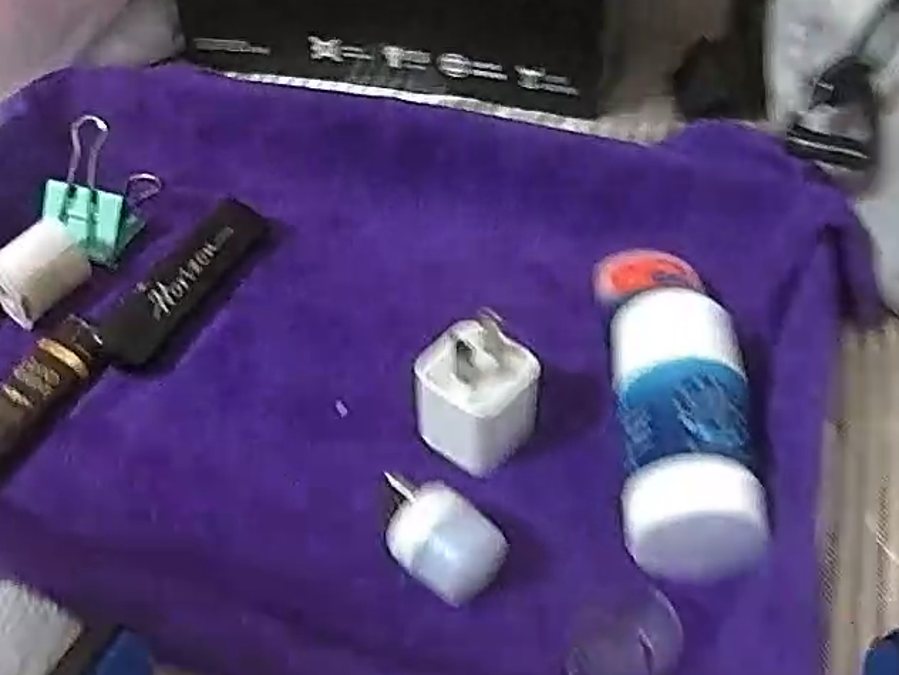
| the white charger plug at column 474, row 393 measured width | 3.9 centimetres |
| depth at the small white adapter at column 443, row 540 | 21.4 centimetres |
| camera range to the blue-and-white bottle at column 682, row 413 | 22.3 centimetres |
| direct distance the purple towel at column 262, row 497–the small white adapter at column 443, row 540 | 6.3 centimetres |
